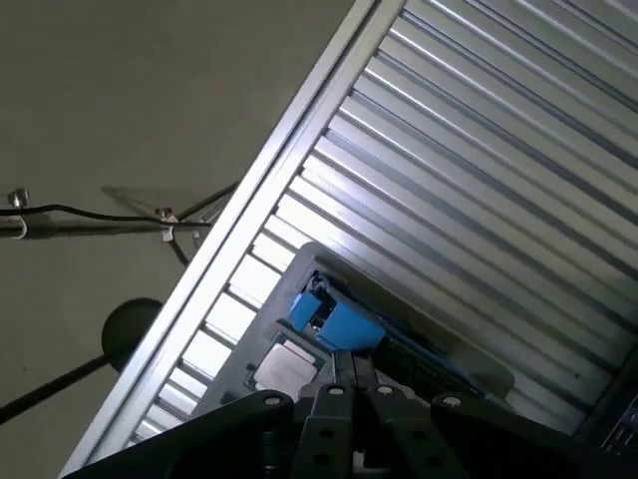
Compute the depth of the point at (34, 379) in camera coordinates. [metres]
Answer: 1.176 metres
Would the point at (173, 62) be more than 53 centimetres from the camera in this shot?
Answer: yep
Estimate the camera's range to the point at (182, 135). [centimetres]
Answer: 115.9 centimetres
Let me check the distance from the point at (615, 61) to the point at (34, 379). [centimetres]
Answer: 150.4 centimetres
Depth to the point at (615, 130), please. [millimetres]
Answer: 339 millimetres
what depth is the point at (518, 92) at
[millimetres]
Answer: 340 millimetres
